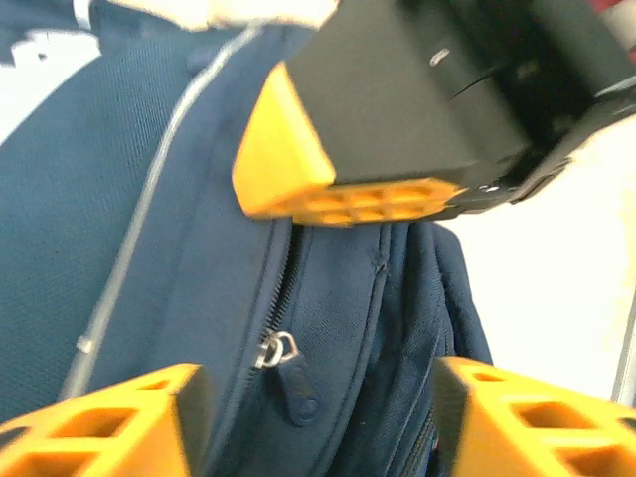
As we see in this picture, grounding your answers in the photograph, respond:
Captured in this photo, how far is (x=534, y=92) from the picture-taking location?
0.083 meters

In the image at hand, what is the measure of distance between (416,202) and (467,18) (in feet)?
0.154

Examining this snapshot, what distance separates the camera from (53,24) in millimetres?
254

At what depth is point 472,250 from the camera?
278mm

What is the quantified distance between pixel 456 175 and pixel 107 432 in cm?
9.2

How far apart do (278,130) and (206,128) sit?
0.202ft

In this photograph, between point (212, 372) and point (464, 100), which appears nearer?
point (464, 100)

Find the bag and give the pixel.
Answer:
(130, 239)

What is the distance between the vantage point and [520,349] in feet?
0.795

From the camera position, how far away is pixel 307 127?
96 millimetres

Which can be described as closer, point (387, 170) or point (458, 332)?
point (387, 170)

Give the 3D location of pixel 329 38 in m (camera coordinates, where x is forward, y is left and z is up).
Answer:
(0.099, -0.004, 0.051)

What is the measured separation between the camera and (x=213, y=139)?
0.489ft

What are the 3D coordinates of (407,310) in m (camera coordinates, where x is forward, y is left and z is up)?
(0.164, -0.040, -0.032)

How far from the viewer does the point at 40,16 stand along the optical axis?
0.259 metres

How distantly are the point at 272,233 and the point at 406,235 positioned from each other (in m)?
0.072

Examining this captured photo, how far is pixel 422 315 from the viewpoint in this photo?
0.523 ft

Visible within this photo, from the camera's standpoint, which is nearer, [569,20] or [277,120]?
[569,20]
